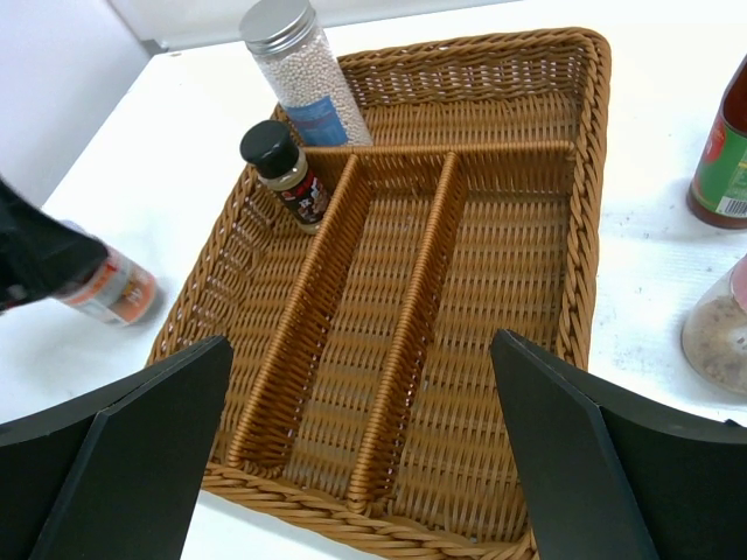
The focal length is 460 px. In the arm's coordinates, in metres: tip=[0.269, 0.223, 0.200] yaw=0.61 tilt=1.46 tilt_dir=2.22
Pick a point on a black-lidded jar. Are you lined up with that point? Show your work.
Black-lidded jar: pixel (271, 151)
Going straight down, the gripper lands at: (461, 458)
Gap right in the image ≈ -0.095 m
Gap up in the image ≈ 0.197 m
Image right, in the arm's axes = (cos(yaw), sin(yaw)) = (cos(0.61), sin(0.61)) = (0.820, 0.573)
Image up, in the arm's axes = (-sin(yaw), cos(yaw)) = (-0.573, 0.820)
Move = gap right × image right + gap up × image up = -0.095 × (0.820, 0.573) + 0.197 × (-0.573, 0.820) = (-0.191, 0.107) m
Goal = tip + move = (0.269, 0.223) + (-0.191, 0.107) = (0.078, 0.330) m
Distance to move = √((-0.191)² + 0.107²) = 0.219 m
Lined up (within 0.02 m)? 0.219 ≥ 0.02, so no
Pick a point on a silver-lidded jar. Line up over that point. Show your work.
Silver-lidded jar: pixel (284, 35)
Going straight down, the gripper lands at: (461, 458)
Gap right in the image ≈ -0.068 m
Gap up in the image ≈ 0.259 m
Image right, in the arm's axes = (cos(yaw), sin(yaw)) = (cos(0.61), sin(0.61)) = (0.820, 0.573)
Image up, in the arm's axes = (-sin(yaw), cos(yaw)) = (-0.573, 0.820)
Move = gap right × image right + gap up × image up = -0.068 × (0.820, 0.573) + 0.259 × (-0.573, 0.820) = (-0.204, 0.173) m
Goal = tip + move = (0.269, 0.223) + (-0.204, 0.173) = (0.065, 0.396) m
Distance to move = √((-0.204)² + 0.173²) = 0.267 m
Lined up before moving (within 0.02 m)? 0.267 ≥ 0.02, so no
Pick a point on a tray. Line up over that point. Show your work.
Tray: pixel (455, 163)
Going straight down, the gripper lands at: (461, 458)
Gap right in the image ≈ 0.028 m
Gap up in the image ≈ 0.199 m
Image right, in the arm's axes = (cos(yaw), sin(yaw)) = (cos(0.61), sin(0.61)) = (0.820, 0.573)
Image up, in the arm's axes = (-sin(yaw), cos(yaw)) = (-0.573, 0.820)
Move = gap right × image right + gap up × image up = 0.028 × (0.820, 0.573) + 0.199 × (-0.573, 0.820) = (-0.091, 0.179) m
Goal = tip + move = (0.269, 0.223) + (-0.091, 0.179) = (0.178, 0.402) m
Distance to move = √((-0.091)² + 0.179²) = 0.201 m
Lined up before moving (within 0.02 m)? 0.201 ≥ 0.02, so no
